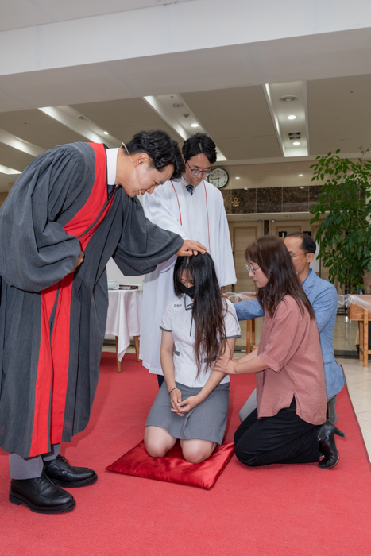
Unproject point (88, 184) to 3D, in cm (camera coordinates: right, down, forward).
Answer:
(-34, -33, 161)

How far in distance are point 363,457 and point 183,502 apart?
0.99m

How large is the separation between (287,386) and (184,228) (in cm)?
105

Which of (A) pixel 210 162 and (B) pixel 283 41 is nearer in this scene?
(A) pixel 210 162

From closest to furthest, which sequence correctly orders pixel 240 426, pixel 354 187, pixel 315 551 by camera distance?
pixel 315 551
pixel 240 426
pixel 354 187

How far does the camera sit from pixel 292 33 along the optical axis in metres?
3.48

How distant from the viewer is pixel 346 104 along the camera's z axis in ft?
20.9

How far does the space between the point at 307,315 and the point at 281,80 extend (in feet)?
9.62

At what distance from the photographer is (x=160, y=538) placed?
1.55 m

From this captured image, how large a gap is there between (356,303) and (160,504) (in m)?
3.37

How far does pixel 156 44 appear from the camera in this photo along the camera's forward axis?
12.5ft

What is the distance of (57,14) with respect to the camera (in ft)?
12.9

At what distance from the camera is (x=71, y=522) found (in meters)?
1.65

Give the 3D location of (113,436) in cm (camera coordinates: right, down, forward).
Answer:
(-40, 88, 255)

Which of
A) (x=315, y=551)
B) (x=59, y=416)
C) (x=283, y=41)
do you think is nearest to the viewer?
(x=315, y=551)

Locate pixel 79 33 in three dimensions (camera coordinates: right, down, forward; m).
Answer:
(-0.92, -2.12, 3.99)

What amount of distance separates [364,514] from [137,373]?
2618 millimetres

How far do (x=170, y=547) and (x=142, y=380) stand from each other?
239 cm

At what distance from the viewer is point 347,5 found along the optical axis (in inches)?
133

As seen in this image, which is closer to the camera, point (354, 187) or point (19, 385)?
point (19, 385)

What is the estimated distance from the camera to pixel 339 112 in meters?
6.70

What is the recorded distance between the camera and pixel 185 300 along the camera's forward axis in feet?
7.93

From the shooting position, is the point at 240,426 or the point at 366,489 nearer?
the point at 366,489
